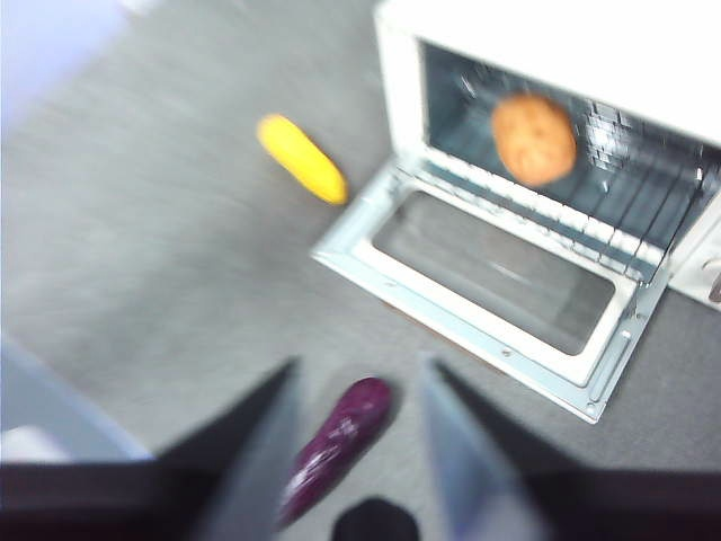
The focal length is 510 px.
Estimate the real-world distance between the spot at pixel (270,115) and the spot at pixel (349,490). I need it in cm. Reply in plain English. The actual distance between the spot at pixel (270,115) and the spot at pixel (349,490) is close to 46.2 centimeters.
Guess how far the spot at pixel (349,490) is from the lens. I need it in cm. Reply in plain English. Relative to the camera, the spot at pixel (349,490) sits at a depth of 44.3 centimeters.
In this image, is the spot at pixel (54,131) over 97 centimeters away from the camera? No.
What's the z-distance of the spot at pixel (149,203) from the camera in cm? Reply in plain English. The photo places the spot at pixel (149,203) at a depth of 61.8 centimeters.
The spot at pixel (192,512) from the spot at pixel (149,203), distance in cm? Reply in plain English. Going straight from the spot at pixel (192,512) to the spot at pixel (149,203) covers 61.9 centimeters.
